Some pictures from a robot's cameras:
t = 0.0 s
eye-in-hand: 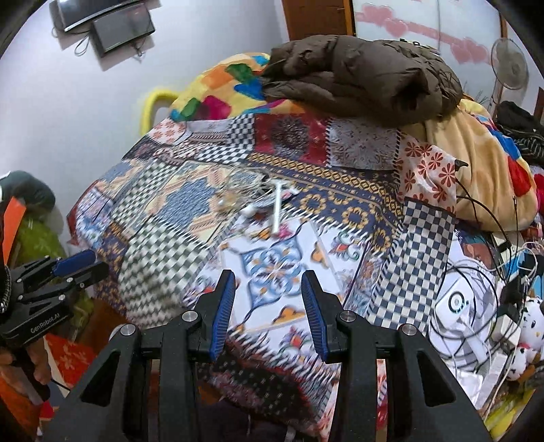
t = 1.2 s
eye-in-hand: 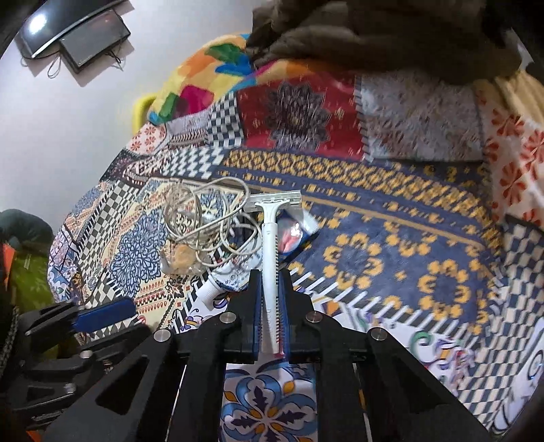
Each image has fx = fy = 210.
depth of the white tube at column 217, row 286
approximately 16.0 centimeters
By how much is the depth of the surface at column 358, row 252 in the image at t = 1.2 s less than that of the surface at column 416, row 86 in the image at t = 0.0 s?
7.9 centimeters
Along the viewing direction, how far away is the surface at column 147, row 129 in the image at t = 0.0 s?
approximately 110.7 centimeters
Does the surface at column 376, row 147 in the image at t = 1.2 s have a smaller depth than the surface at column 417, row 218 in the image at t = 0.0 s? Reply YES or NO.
YES
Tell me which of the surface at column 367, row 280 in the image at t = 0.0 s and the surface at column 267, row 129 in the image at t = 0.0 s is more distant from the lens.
the surface at column 267, row 129 in the image at t = 0.0 s
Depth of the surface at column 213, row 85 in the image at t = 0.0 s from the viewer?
approximately 65.4 centimeters
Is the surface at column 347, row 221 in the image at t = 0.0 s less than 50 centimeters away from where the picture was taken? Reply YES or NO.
YES
